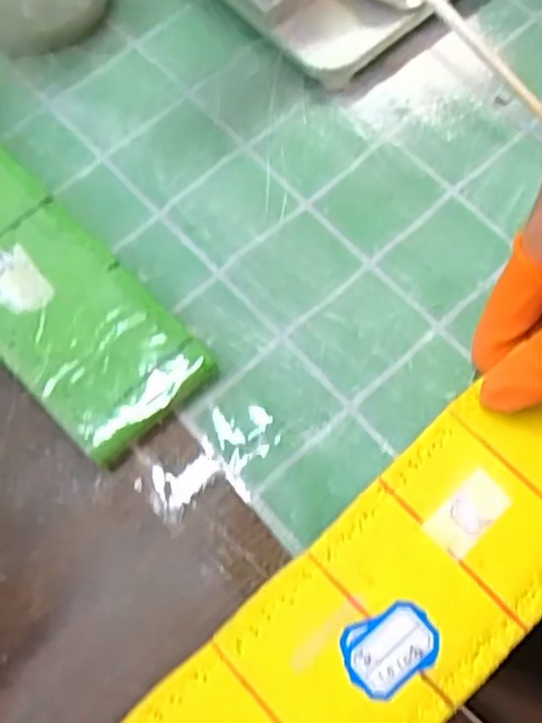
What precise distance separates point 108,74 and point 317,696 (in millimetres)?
271

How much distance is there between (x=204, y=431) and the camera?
0.273 metres

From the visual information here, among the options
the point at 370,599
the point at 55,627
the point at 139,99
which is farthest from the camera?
the point at 139,99

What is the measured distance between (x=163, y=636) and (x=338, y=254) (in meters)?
0.158

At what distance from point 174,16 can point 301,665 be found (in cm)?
28.4

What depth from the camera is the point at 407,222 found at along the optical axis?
0.973 ft

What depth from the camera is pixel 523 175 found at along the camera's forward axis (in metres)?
0.299

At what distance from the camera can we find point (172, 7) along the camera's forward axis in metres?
0.346

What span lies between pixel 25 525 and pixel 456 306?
7.07 inches

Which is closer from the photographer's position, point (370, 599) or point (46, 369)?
point (370, 599)

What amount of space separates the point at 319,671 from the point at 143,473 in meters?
0.097

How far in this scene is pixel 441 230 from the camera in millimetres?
294

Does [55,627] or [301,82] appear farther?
[301,82]

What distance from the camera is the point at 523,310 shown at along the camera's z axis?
240 millimetres

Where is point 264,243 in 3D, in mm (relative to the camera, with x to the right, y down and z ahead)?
(-1, -47, 297)

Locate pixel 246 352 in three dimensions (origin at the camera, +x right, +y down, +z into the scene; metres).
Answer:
(-0.008, -0.003, 0.283)

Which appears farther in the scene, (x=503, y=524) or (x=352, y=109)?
(x=352, y=109)

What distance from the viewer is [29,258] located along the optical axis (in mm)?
293

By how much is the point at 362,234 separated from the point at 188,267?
0.072 metres

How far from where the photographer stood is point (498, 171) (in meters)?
0.301

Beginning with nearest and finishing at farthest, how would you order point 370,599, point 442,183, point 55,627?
point 370,599 → point 55,627 → point 442,183

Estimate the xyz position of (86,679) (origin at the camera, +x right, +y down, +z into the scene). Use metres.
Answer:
(-0.060, 0.107, 0.247)

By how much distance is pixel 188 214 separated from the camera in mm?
307
